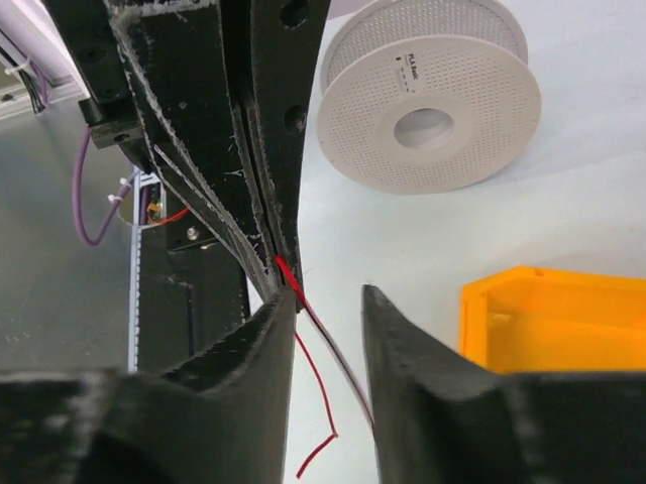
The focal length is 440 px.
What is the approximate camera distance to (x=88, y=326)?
48.3 cm

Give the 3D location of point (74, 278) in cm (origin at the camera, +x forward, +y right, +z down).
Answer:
(52.0, -29.7, 4.4)

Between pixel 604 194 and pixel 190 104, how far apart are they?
462 millimetres

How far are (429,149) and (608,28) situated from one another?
1.139 ft

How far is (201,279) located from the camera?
0.480m

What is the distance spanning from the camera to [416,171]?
446 millimetres

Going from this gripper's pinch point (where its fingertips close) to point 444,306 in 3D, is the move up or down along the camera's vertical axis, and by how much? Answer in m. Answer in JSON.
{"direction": "down", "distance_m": 0.044}

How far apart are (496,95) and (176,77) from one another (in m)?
0.316

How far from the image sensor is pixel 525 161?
0.476 meters

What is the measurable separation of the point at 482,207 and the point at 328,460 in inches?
11.54

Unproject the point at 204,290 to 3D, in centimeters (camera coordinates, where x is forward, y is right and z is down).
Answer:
(47.3, -12.9, 5.3)

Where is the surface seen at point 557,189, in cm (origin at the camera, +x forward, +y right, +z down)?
(45.2, 24.8, -5.6)

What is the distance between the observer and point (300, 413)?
39.5 centimetres

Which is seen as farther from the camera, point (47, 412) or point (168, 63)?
point (168, 63)

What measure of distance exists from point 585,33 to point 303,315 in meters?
0.509

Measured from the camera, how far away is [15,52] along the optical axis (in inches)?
25.73

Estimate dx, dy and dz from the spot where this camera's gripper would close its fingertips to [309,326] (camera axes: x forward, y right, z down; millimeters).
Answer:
(284, -15, 66)

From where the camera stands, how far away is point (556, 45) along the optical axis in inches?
21.64

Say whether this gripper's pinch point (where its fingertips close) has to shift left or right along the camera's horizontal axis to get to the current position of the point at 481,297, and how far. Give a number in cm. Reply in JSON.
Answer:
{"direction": "right", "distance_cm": 13.3}

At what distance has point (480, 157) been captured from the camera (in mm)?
422

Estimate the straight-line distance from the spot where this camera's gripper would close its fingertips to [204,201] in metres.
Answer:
0.061

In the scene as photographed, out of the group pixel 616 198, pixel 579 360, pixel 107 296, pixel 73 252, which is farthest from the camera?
pixel 73 252

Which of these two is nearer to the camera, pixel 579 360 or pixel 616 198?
pixel 579 360

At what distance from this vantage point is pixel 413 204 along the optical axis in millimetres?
479

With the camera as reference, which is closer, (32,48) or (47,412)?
(47,412)

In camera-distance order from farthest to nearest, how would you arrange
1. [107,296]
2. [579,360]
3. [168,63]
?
[107,296]
[579,360]
[168,63]

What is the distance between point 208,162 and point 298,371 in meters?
0.325
